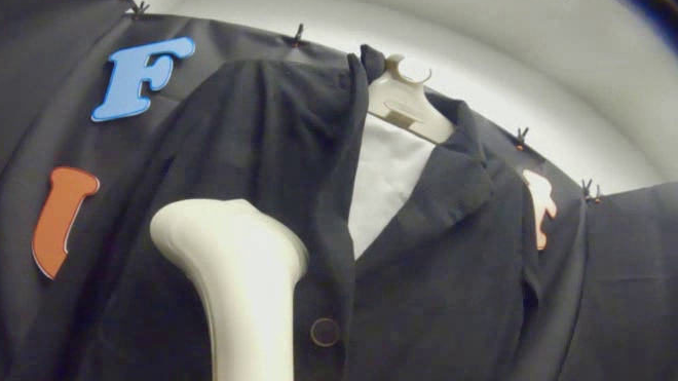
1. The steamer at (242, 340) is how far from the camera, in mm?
Its depth is about 106 millimetres.
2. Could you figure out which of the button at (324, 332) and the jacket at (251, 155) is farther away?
It would be the jacket.
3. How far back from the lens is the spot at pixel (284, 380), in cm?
10.3 centimetres.
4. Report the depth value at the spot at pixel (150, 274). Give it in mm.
About 187 millimetres from the camera.
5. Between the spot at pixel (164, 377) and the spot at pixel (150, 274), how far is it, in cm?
It's about 8.0 centimetres.
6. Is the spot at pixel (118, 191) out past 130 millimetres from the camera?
Yes.
